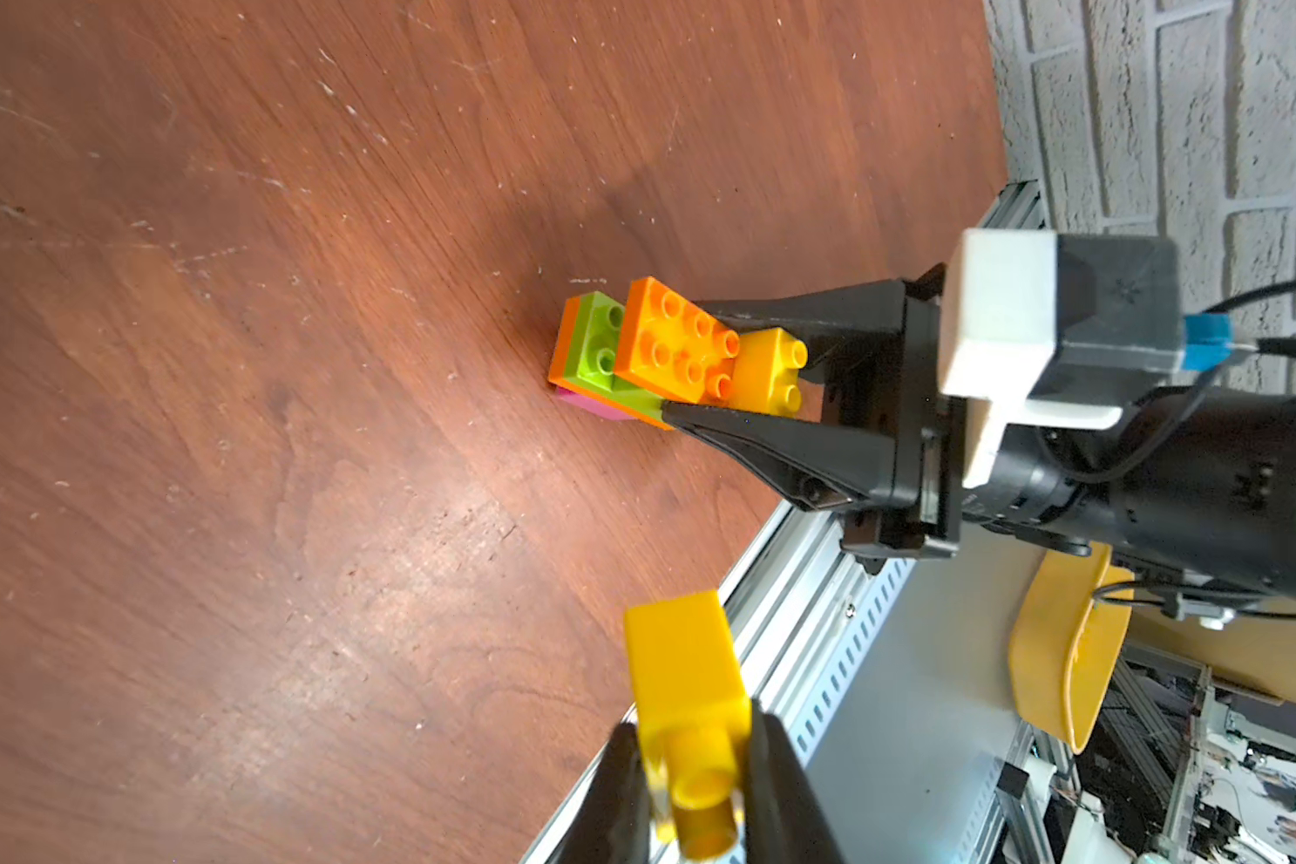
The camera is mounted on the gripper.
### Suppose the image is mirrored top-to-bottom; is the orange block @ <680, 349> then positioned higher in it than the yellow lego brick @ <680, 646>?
no

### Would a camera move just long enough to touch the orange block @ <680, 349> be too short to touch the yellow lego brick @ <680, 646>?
no

